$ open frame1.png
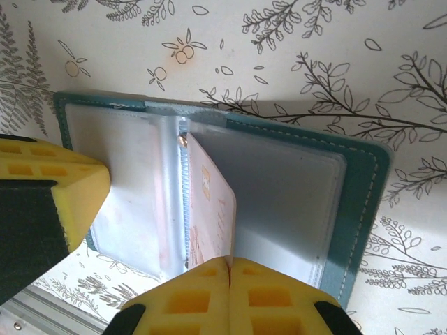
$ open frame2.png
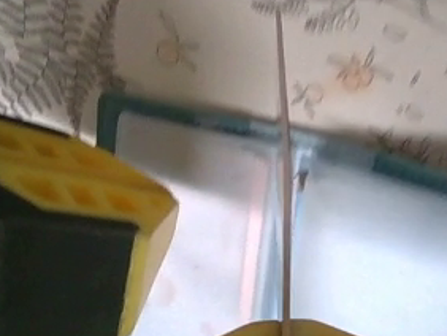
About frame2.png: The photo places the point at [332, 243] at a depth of 19 centimeters.
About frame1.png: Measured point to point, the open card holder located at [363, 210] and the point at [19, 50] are 19 centimeters apart.
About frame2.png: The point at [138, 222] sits 16 centimeters from the camera.
